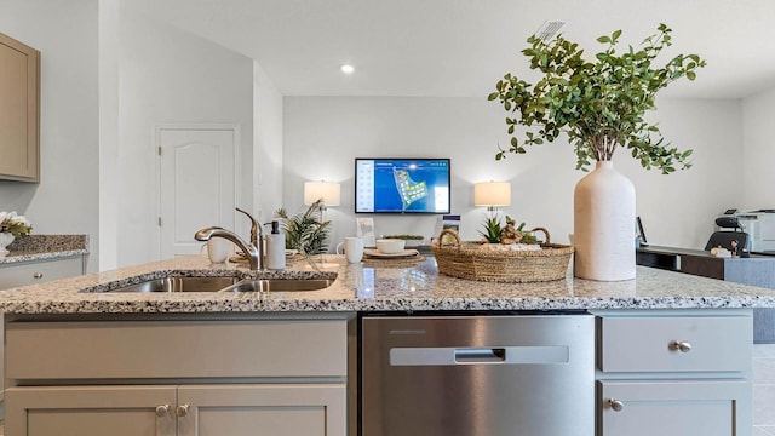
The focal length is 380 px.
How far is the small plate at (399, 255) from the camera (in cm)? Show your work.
Opposite edges: (363, 253), (419, 254)
Physical size ≈ 25.4 cm
Apparent size = sqrt((419 - 363)^2 + (254 - 253)^2) = 56 px
Depth = focal length * physical size / apparent size = 380 * 25.4 / 56 = 172.4 cm
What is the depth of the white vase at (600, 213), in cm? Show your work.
Opposite edges: (604, 160), (604, 281)
Physical size ≈ 37.2 cm
Apparent size = 281 - 160 = 121 px
Depth = focal length * physical size / apparent size = 380 * 37.2 / 121 = 116.8 cm
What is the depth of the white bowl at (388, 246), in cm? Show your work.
Opposite edges: (375, 246), (405, 246)
Physical size ≈ 13.4 cm
Apparent size = 405 - 375 = 30 px
Depth = focal length * physical size / apparent size = 380 * 13.4 / 30 = 169.7 cm
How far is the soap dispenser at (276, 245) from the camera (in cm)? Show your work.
Opposite edges: (275, 220), (275, 270)
Physical size ≈ 18.8 cm
Apparent size = 270 - 220 = 50 px
Depth = focal length * physical size / apparent size = 380 * 18.8 / 50 = 142.9 cm
